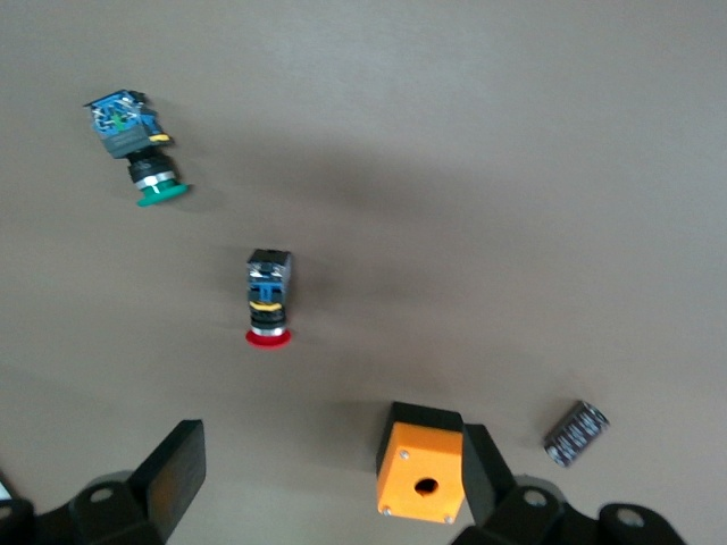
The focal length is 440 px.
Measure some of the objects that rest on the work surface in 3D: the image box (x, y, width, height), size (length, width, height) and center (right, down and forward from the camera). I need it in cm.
black cylindrical capacitor: [543, 401, 67, 67]; [6.4, 2.8, 2.8]; [20.6, 15.5, 42.9] cm

